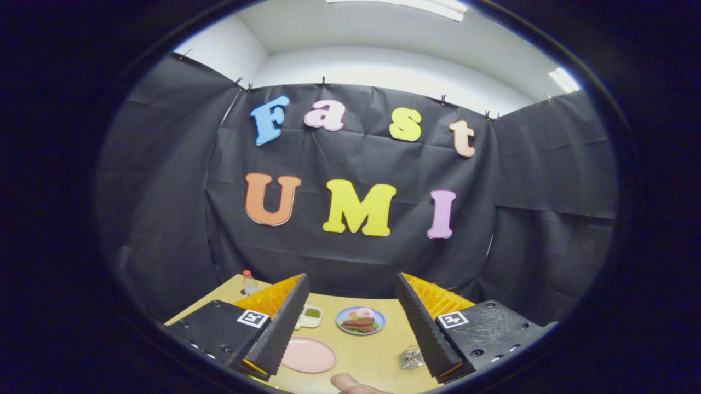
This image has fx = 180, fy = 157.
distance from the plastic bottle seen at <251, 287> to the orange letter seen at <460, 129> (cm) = 150.9
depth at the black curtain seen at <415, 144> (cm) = 94.4
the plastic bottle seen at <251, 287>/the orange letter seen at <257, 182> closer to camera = plastic bottle
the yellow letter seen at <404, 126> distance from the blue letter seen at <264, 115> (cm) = 91.0
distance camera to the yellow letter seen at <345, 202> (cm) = 92.2
